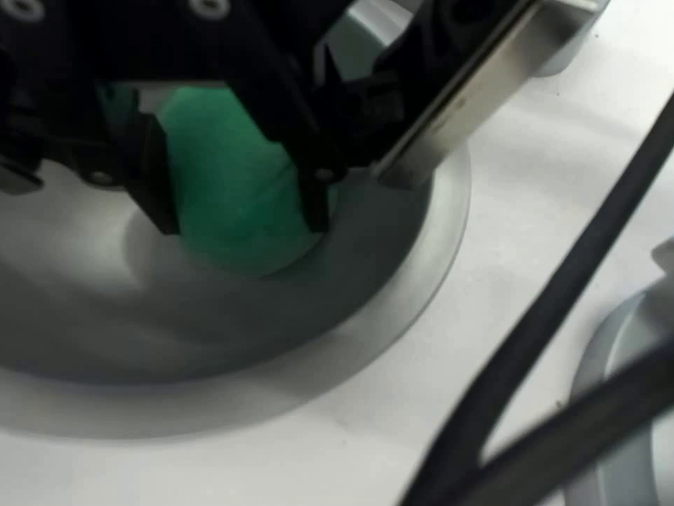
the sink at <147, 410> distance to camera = 105 millimeters.
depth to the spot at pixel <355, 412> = 110 millimeters.
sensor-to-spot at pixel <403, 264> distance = 129 millimeters.
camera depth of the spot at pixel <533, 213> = 146 millimeters.
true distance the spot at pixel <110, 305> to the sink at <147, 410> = 40 millimeters.
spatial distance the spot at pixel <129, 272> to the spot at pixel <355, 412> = 75 millimeters.
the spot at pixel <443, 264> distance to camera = 130 millimeters.
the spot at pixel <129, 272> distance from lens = 142 millimeters.
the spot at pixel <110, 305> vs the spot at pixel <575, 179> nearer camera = The spot at pixel <110, 305>.
